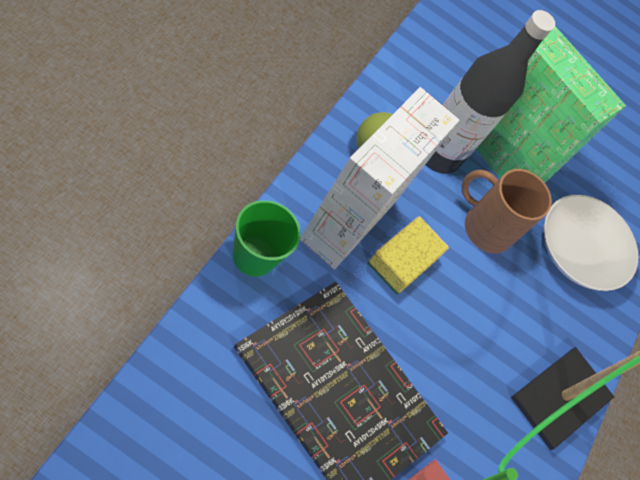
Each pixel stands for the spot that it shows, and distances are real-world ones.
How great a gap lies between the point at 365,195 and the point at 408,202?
0.24 metres

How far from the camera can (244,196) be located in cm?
209.8

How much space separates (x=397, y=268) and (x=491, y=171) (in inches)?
10.64

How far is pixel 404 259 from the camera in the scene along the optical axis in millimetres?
1130

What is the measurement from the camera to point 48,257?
1.88 m

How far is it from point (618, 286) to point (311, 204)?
0.45 meters

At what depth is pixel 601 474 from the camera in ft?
6.74

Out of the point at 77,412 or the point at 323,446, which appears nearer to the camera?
the point at 323,446

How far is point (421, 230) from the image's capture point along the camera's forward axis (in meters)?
1.16

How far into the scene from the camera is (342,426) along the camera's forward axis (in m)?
1.03

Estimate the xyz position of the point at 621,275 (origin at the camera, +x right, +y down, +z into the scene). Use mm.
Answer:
(440, 52, 1248)

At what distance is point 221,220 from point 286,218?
1.00 meters

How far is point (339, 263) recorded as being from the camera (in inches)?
44.26

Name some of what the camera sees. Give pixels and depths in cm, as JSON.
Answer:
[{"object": "box", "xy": [377, 176], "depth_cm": 96.0}, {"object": "book", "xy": [340, 389], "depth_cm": 105.1}]

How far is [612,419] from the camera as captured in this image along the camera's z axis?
2131 millimetres

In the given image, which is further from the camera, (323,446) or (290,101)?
(290,101)

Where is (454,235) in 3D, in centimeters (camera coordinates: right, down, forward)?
(19.1, -0.6, 121.8)

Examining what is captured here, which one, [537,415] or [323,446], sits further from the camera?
[537,415]
